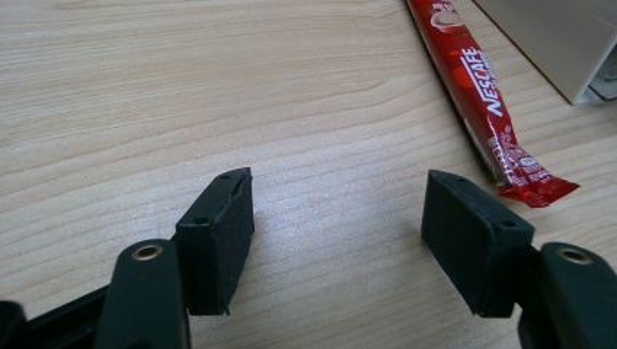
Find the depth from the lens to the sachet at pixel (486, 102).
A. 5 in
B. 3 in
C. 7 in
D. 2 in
A
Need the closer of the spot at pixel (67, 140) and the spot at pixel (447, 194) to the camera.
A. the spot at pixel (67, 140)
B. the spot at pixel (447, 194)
B
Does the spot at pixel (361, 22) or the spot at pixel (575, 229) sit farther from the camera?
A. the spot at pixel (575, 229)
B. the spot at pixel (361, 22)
B
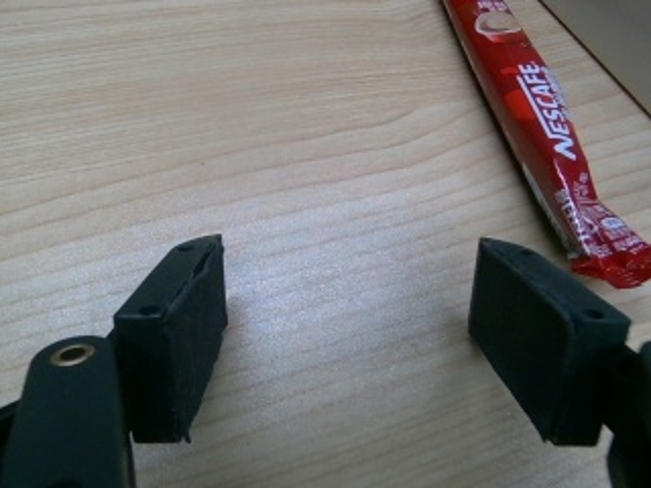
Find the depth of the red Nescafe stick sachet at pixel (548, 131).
5 in
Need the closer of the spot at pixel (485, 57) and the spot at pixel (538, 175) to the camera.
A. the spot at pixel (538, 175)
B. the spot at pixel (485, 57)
A
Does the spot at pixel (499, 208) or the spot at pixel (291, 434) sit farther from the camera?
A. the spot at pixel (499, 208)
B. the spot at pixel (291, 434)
A
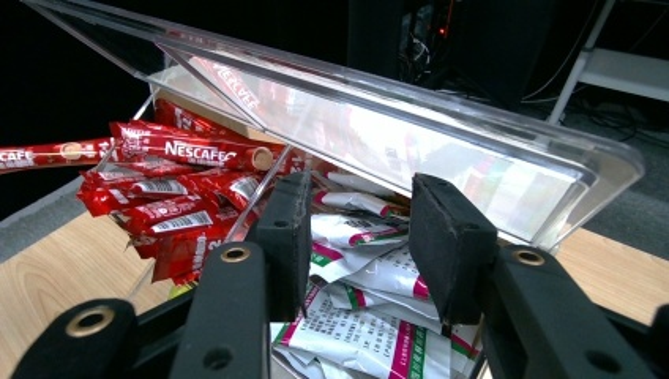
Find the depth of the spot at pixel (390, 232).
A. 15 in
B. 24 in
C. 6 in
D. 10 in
C
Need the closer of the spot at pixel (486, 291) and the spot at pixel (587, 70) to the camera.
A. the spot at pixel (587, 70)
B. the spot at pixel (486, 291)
B
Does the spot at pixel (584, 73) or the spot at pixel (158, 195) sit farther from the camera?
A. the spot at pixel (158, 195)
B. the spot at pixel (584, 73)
B
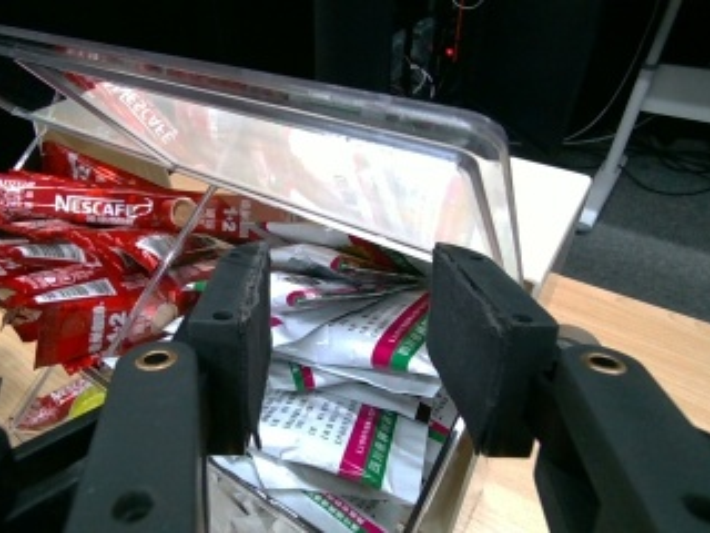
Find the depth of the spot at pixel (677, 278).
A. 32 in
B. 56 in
B
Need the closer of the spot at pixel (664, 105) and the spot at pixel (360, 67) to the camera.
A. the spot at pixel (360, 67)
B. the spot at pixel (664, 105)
A
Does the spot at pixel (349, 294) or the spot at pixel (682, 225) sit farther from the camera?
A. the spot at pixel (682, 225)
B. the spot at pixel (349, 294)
A
